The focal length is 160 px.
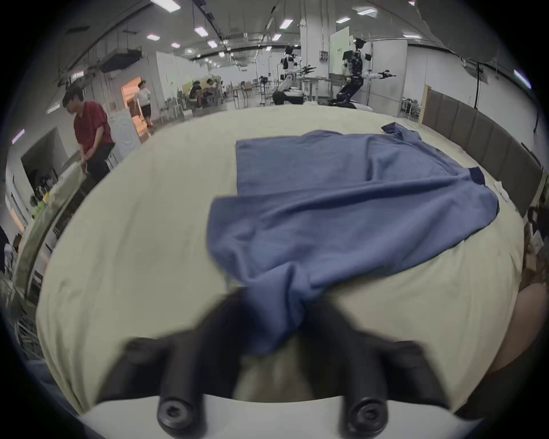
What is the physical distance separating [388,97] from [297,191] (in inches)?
133.97

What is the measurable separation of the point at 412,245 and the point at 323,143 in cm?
25.6

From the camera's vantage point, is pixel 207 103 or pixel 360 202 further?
pixel 207 103

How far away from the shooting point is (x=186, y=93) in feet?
14.482

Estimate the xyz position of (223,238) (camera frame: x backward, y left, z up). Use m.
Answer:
(-0.143, 0.046, -0.017)

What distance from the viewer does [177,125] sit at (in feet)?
2.249

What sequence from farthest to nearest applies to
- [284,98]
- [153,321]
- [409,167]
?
[284,98] → [409,167] → [153,321]

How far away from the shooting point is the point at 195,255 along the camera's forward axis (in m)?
0.136

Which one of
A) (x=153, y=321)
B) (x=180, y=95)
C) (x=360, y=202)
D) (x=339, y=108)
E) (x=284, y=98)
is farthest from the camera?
(x=180, y=95)

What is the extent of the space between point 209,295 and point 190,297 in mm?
17

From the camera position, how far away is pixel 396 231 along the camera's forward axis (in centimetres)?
12.0

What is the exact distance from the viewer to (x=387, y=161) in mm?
235

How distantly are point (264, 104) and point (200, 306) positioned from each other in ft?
14.581

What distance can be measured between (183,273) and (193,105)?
696.8cm

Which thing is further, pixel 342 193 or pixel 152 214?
pixel 152 214

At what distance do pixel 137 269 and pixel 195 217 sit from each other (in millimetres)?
88

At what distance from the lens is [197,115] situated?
3.933m

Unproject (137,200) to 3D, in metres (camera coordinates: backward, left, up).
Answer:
(-0.211, 0.234, 0.033)

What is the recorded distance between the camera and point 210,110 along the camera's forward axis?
4231mm

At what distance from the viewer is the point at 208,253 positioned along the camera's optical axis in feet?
0.448

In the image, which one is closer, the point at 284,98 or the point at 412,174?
the point at 412,174

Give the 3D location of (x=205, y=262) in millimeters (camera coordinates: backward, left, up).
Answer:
(-130, 60, -37)

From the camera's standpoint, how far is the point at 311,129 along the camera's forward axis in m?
0.377
